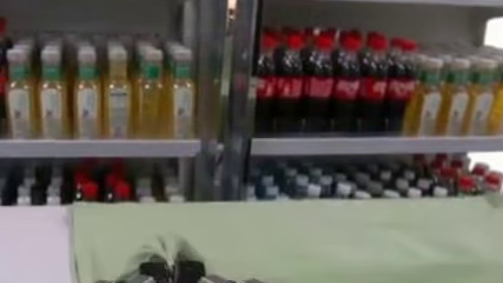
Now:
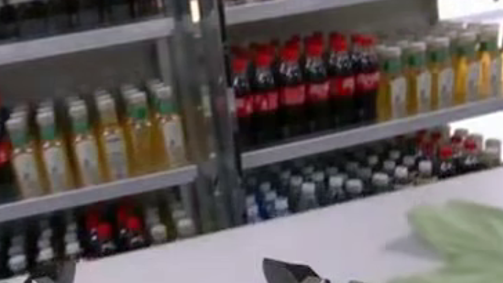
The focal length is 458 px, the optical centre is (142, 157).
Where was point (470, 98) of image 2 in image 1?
out of view
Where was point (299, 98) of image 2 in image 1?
[324, 92]
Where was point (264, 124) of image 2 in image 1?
[282, 112]
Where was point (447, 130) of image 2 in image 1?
[467, 161]
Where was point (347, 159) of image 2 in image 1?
[358, 169]
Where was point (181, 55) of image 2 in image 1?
[209, 20]
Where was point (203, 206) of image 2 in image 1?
[199, 186]
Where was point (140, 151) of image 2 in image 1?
[145, 112]
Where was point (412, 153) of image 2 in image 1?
[428, 178]
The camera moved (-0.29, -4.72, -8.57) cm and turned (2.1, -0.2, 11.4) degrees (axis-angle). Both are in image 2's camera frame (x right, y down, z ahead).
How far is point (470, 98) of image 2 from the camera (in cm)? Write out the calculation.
Same point in image 1: out of view, so can't triangulate
Depth ~ 124.9 cm
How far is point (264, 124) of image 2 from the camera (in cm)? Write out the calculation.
Same point in image 1: (282, 112)
Lens distortion: small
With the camera's turn undone = (282, 112) rotated by (-2.1, 0.2, -11.4) degrees = (273, 102)
Shift in y = 102 - 124 = -22 px
Pixels from centre = 102 - 157 = -55 px
Depth = (focal length * move down - pixels from centre * move ahead) / shift = (458 * (-4.72) - (-55) * (-8.57)) / (-22) = (-2161.76 - 471.35) / (-22) = -2633.11 / (-22) = 119.7 cm
